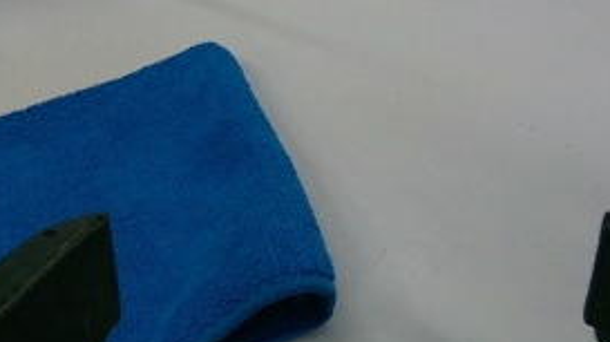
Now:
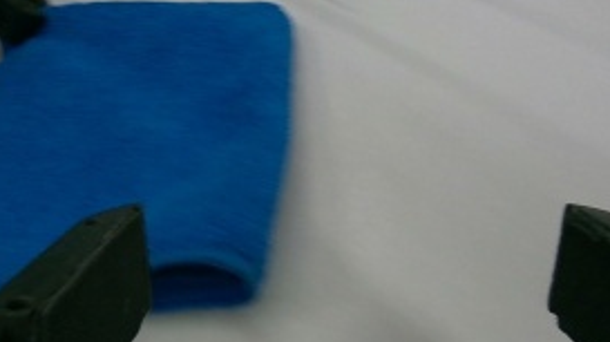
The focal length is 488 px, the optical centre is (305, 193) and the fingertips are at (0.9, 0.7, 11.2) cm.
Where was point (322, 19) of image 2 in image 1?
[203, 5]
